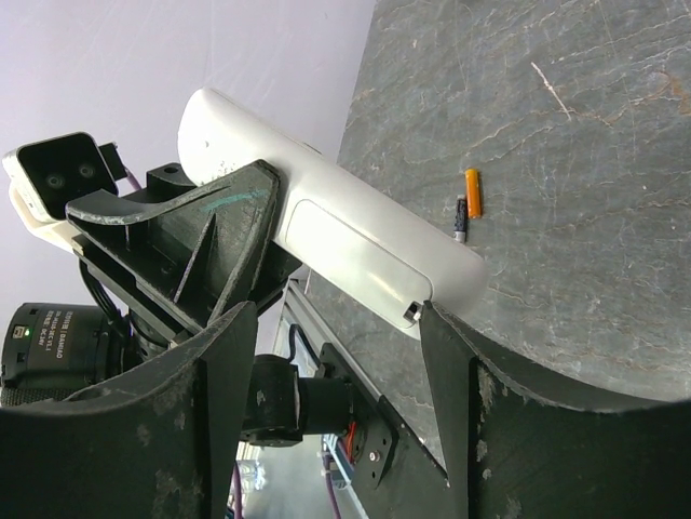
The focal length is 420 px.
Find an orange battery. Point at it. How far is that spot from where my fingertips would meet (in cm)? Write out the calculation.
Where the fingertips would meet: at (337, 312), depth ≈ 14.9 cm
Orange battery: at (471, 173), depth ≈ 36.2 cm
Forward = object depth − fingertip depth = 36.2 − 14.9 = 21.3 cm
Right of the fingertips ≈ 11.2 cm
Down from the fingertips ≈ -9.2 cm
Straight-line distance = √(forward² + right² + down²) = √(21.3² + 11.2² + (-9.2)²) = 25.8 cm
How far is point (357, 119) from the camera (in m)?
0.604
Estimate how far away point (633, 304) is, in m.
0.236
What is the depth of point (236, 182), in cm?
16.0
